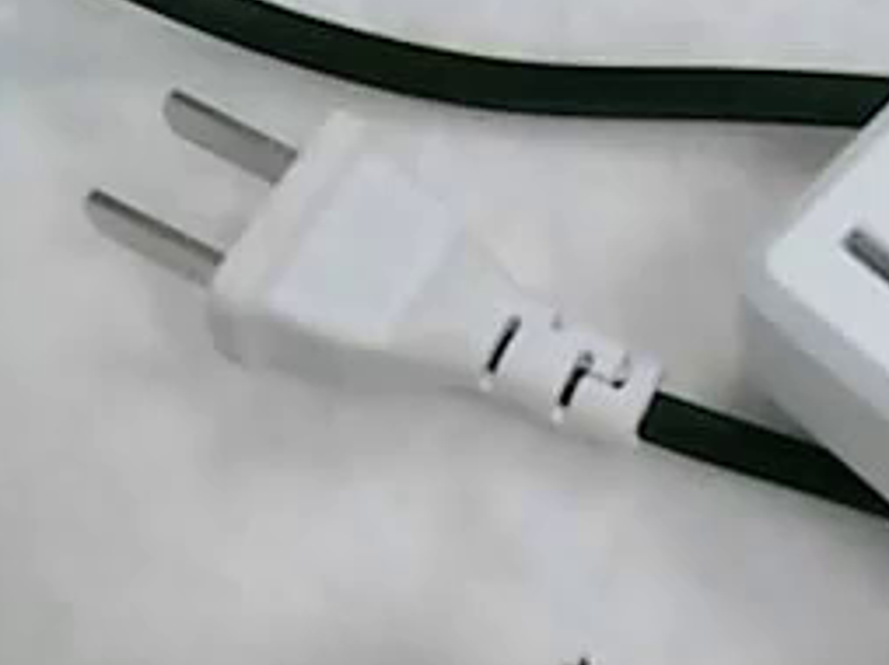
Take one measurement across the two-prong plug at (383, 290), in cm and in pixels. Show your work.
True size ≈ 1.8 cm
Edge pixels: (315, 375), (450, 210)
Size in pixels = √((450 - 315)² + (375 - 210)²) = 213 px
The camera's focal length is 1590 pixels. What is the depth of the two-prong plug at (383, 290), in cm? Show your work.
Depth = focal length × true size / size in pixels = 1590 × 1.8 / 213 = 13.4 cm
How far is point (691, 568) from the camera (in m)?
0.133
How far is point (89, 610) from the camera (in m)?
0.139
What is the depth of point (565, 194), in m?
0.137
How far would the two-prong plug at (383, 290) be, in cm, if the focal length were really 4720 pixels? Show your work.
Depth = focal length × true size / size in pixels = 4720 × 1.8 / 213 = 39.9 cm
